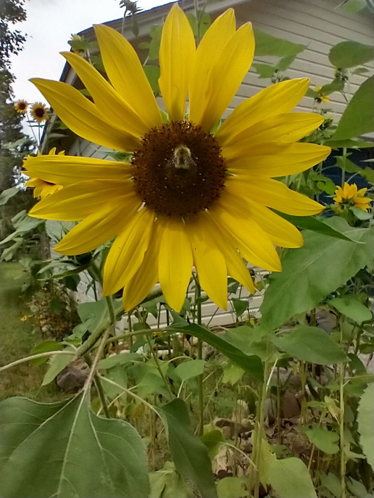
true distance the yellow petal at (208, 62) to the sunflower center disk at (179, 170): 74 mm
approx. length of the yellow petal at (208, 62): 67 mm
object width the sunflower at (179, 164): 178 mm
object width the sunflower center disk at (179, 170): 61 mm
